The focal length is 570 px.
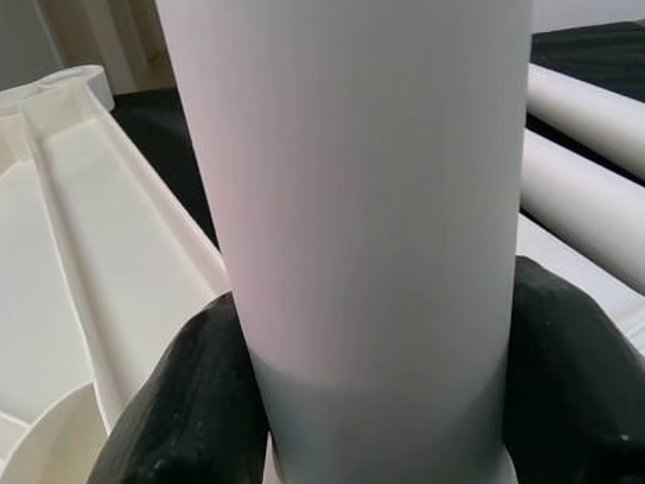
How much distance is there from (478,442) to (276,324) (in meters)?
0.031

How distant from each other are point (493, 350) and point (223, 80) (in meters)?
0.044

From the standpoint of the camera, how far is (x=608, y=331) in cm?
6.7

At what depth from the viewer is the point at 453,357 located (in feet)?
0.210

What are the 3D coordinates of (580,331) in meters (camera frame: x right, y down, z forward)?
(0.031, 0.011, 0.067)

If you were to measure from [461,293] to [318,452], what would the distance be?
0.028 m

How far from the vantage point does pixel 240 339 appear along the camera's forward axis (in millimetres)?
74

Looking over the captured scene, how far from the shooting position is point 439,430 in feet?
0.222

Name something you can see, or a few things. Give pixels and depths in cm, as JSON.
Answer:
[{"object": "leg", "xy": [369, 201], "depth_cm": 5.5}]

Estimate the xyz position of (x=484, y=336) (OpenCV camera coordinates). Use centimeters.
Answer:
(1.9, 1.1, 6.5)

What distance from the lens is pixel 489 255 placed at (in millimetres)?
61

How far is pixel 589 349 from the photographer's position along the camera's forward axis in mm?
64

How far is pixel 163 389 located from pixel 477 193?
4.2 cm

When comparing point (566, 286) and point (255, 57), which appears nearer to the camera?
point (255, 57)

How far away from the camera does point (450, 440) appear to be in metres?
0.069

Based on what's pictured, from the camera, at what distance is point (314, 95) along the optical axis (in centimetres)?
5.3
